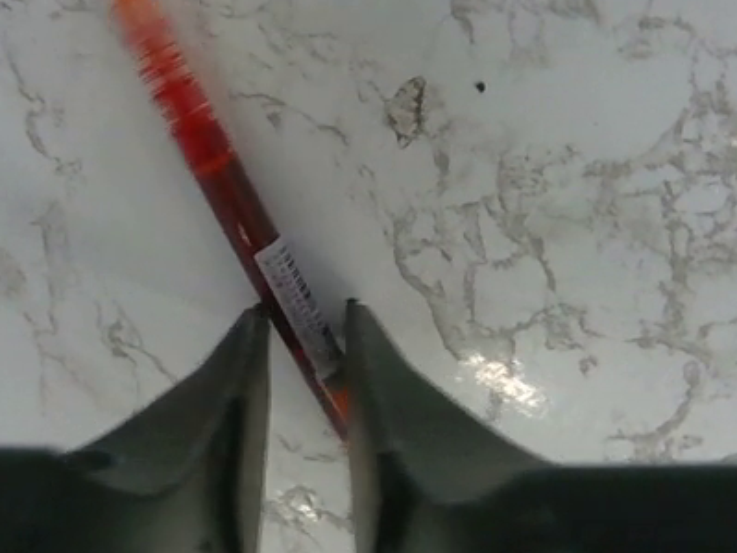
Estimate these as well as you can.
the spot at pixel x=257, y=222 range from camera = 14.0 centimetres.
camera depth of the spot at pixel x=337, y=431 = 16.3 centimetres.
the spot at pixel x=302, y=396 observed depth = 16.0 centimetres.
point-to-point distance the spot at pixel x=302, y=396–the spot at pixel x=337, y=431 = 1.1 centimetres.
